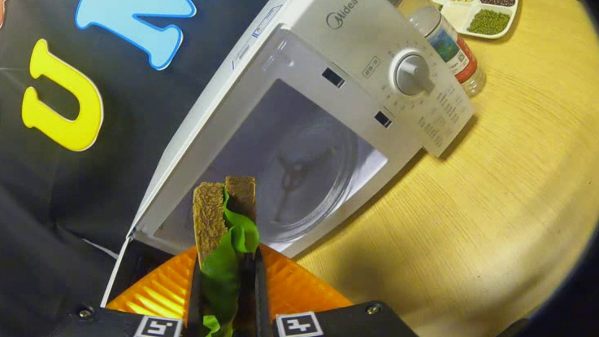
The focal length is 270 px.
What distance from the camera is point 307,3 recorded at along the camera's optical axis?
15.5cm

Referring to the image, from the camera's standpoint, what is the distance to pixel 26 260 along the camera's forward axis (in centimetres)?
49.8

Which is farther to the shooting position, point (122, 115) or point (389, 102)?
point (122, 115)

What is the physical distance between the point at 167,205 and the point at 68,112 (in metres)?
0.550

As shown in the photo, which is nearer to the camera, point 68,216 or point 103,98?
point 103,98

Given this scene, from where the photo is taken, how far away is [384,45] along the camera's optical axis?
185 millimetres

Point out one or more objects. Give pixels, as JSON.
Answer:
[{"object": "sandwich", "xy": [222, 221]}]

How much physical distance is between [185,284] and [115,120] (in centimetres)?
62.7

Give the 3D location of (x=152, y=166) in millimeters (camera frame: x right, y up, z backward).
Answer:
(-391, 0, -638)

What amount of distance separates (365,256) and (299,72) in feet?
0.808

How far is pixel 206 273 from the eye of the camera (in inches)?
4.23

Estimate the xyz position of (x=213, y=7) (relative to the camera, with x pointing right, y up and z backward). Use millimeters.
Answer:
(-151, 366, -417)

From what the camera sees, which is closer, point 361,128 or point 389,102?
point 389,102

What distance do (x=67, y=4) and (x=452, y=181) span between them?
2.673ft

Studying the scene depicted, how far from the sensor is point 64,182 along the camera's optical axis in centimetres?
61.0

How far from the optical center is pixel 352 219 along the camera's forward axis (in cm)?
34.7

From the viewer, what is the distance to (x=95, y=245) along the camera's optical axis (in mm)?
776

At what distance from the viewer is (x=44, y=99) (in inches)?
17.52
